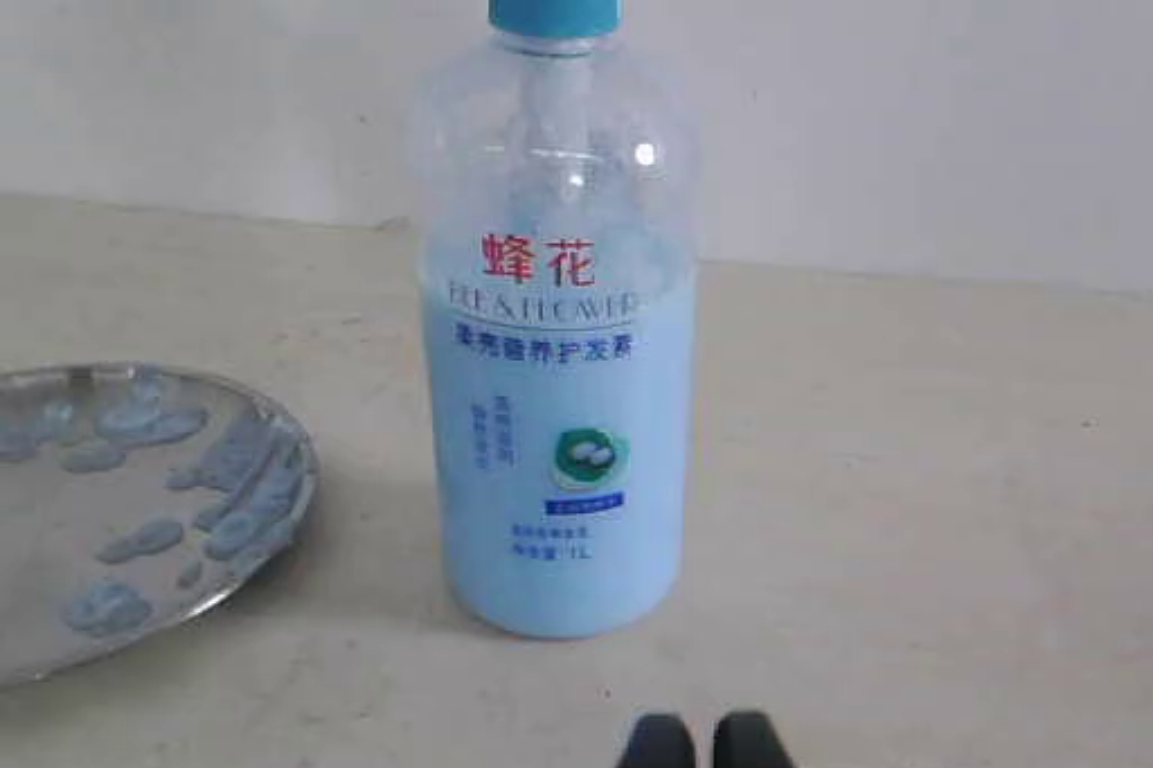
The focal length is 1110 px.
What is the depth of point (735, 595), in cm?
41.9
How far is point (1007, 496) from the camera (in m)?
0.485
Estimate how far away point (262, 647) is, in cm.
38.4
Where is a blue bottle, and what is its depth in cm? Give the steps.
Pixel: (552, 406)
Edges: (422, 319), (692, 319)
Size in the image = 692 - 422 = 270 px
True size ≈ 8.2 cm
Depth = focal length × true size / size in the image = 1110 × 8.2 / 270 = 33.7 cm
